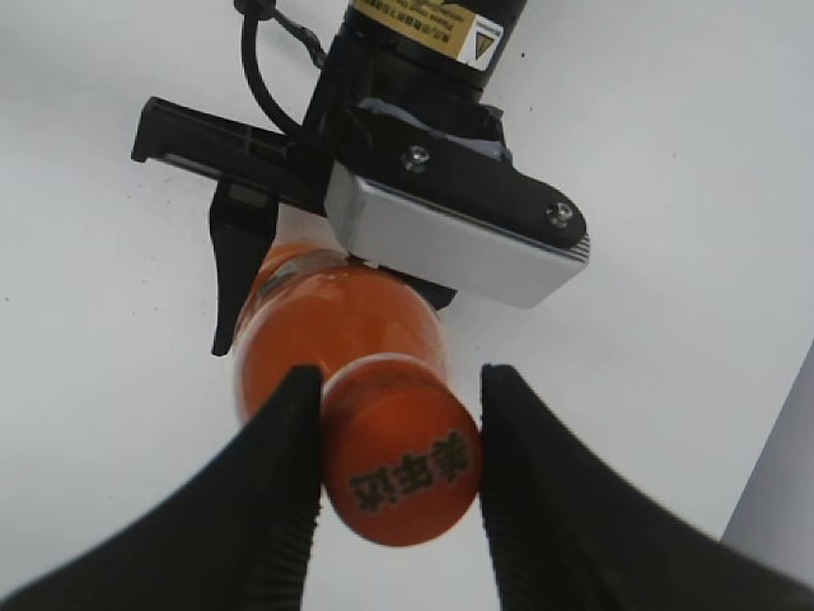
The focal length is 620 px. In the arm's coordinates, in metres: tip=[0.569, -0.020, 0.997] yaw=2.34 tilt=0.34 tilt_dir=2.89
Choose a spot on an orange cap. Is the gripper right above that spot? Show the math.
Orange cap: at (400, 466)
Spot straight below the gripper: (403, 414)
Gap right in the image: about -0.006 m
Gap up in the image: about -0.003 m
Image right, in the arm's axes = (cos(yaw), sin(yaw)) = (cos(2.34), sin(2.34)) = (-0.696, 0.718)
Image up, in the arm's axes = (-sin(yaw), cos(yaw)) = (-0.718, -0.696)
Move = gap right * image right + gap up * image up = -0.006 * (-0.696, 0.718) + (-0.003) * (-0.718, -0.696) = (0.006, -0.002) m
Goal = tip + move = (0.569, -0.020) + (0.006, -0.002) = (0.575, -0.022) m
Distance to move = sqrt(0.006^2 + (-0.002)^2) = 0.006 m
Lined up (within 0.02 m)? 0.006 < 0.02, so yes
